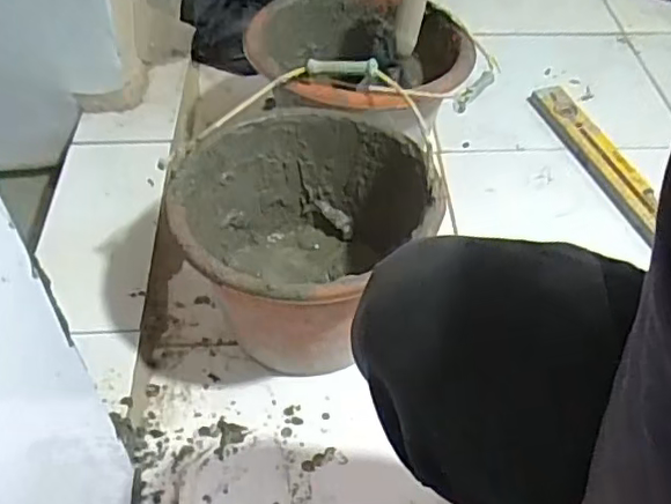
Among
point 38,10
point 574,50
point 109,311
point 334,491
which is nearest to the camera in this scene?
point 334,491

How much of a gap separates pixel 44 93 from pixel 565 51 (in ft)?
2.977

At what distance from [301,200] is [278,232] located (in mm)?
49

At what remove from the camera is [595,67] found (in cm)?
123.0

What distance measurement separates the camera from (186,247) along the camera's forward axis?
620 mm

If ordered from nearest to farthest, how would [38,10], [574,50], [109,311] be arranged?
[109,311] < [38,10] < [574,50]

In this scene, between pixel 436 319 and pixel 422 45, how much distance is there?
698 millimetres

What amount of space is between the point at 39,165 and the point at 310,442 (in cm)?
71.6

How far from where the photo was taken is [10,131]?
1088 millimetres

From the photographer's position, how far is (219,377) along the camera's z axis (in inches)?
29.58

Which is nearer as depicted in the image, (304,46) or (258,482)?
(258,482)

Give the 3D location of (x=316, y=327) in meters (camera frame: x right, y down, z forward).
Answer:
(-0.018, 0.075, 0.664)

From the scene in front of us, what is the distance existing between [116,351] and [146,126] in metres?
0.418

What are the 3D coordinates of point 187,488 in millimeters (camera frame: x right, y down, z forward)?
(-144, 232, 657)

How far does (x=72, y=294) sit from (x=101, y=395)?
139 mm

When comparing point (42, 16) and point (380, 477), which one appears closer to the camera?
point (380, 477)

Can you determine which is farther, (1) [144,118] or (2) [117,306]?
(1) [144,118]

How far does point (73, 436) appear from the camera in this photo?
27.44 inches

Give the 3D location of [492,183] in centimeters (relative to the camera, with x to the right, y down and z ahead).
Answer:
(23.5, -10.2, 101.5)

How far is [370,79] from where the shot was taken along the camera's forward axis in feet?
2.601

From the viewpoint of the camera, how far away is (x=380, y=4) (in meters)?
1.003

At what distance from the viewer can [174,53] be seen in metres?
1.175

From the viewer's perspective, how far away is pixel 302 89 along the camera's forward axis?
0.806 m
